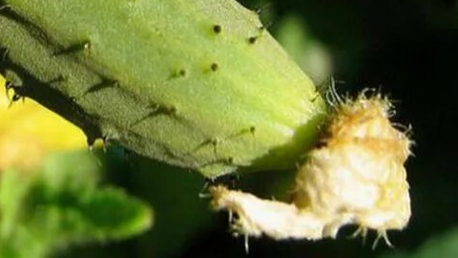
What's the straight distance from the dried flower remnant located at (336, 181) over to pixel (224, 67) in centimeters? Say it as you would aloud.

Two centimetres

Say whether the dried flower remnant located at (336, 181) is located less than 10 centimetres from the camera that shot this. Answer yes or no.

No

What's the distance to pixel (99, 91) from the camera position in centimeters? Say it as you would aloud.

Twenty-six centimetres

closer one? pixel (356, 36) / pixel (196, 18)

Pixel (196, 18)

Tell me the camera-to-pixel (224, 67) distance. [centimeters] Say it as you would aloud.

Twenty-six centimetres

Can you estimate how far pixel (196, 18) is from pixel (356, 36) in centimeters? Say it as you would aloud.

Nineteen centimetres

